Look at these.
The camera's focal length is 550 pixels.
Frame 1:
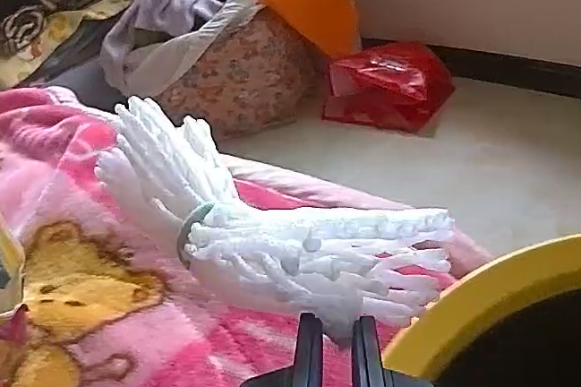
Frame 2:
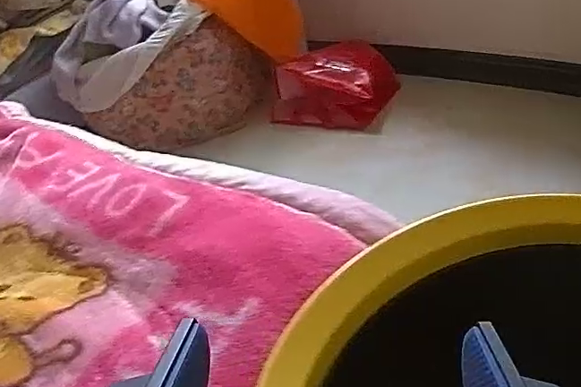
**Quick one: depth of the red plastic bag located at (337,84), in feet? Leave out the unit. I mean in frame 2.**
4.8

